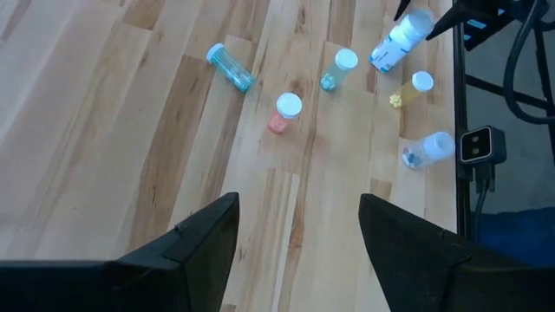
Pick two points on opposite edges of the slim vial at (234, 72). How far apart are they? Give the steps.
Actual size ≈ 6.5 cm
Edges: (210, 48), (249, 87)
Apparent size = √((249 - 210)² + (87 - 48)²) = 55 px
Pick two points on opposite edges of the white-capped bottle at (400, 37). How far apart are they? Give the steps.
Actual size ≈ 3.6 cm
Edges: (392, 29), (411, 48)
Apparent size = √((411 - 392)² + (48 - 29)²) = 27 px
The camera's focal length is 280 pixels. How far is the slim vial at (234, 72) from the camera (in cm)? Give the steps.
Distance from the camera = focal length × actual size / apparent size = 280 × 6.5 / 55 = 33.1 cm
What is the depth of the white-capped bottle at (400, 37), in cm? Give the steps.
Distance from the camera = focal length × actual size / apparent size = 280 × 3.6 / 27 = 37.3 cm
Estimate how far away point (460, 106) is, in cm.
44.2
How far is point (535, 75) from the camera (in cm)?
188.2
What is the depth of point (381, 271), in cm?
8.9
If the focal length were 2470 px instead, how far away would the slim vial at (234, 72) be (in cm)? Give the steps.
Distance from the camera = focal length × actual size / apparent size = 2470 × 6.5 / 55 = 291.9 cm
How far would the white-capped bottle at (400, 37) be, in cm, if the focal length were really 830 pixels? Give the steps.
Distance from the camera = focal length × actual size / apparent size = 830 × 3.6 / 27 = 110.7 cm
